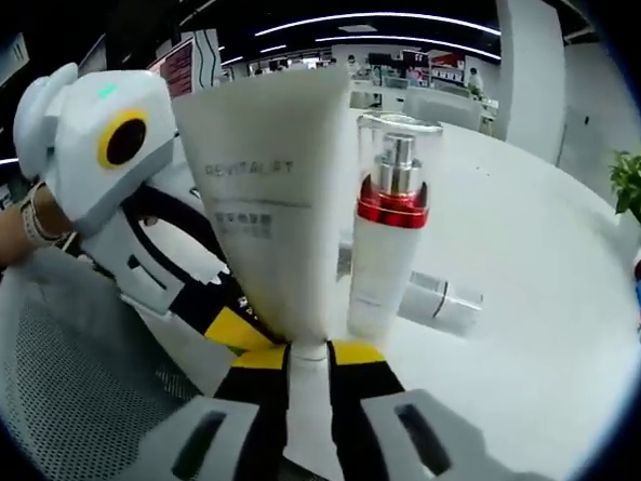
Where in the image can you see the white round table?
[529, 265]

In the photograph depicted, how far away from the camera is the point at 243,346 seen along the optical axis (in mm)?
102

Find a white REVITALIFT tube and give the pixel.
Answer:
(274, 187)

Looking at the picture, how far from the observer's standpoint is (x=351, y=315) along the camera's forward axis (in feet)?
0.560

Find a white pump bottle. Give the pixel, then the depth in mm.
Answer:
(382, 252), 116 mm

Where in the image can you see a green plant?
(635, 183)

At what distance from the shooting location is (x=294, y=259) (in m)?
0.079

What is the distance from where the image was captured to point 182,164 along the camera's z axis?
115 mm

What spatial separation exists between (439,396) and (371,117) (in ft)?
0.641

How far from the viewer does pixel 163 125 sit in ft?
0.263

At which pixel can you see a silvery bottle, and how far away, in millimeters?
(441, 299), 173 millimeters

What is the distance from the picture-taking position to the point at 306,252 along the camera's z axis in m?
0.077

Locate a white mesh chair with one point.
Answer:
(62, 383)

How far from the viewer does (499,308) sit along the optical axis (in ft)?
0.587

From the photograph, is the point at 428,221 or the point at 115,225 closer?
the point at 115,225

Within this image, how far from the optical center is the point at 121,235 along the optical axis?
3.30 inches

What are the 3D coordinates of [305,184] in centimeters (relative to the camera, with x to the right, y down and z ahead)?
(-0.4, -1.5, 6.1)

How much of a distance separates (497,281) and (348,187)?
0.268 metres

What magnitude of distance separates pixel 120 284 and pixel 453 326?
0.817 feet

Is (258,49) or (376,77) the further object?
(258,49)

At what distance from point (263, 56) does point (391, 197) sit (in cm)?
597.3

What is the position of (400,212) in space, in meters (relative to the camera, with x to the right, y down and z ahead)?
(0.037, -0.013, 0.101)

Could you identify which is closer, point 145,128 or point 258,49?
point 145,128
